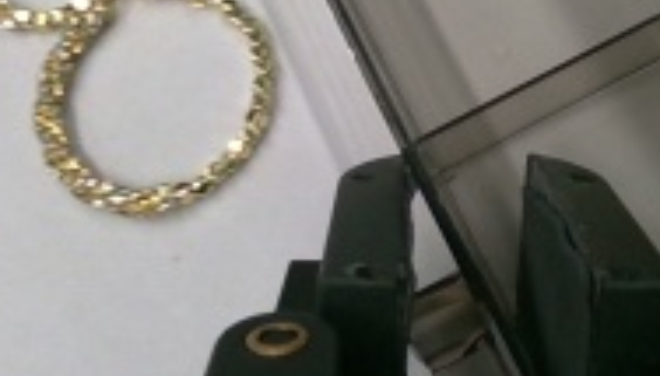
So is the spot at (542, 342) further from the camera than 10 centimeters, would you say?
No
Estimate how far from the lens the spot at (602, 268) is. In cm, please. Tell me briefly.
From the lens, the spot at (602, 268) is about 6.8 centimeters away.
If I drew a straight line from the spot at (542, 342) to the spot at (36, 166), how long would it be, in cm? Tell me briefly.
The spot at (36, 166) lies at a distance from the spot at (542, 342) of about 9.6 centimeters.
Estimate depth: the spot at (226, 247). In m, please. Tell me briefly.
Measured from the camera, the spot at (226, 247) is 0.127 meters away.
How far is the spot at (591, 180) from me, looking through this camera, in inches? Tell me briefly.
The spot at (591, 180) appears at a camera distance of 3.4 inches.
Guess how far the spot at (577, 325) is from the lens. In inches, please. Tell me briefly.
From where the picture was taken, the spot at (577, 325) is about 2.8 inches away.
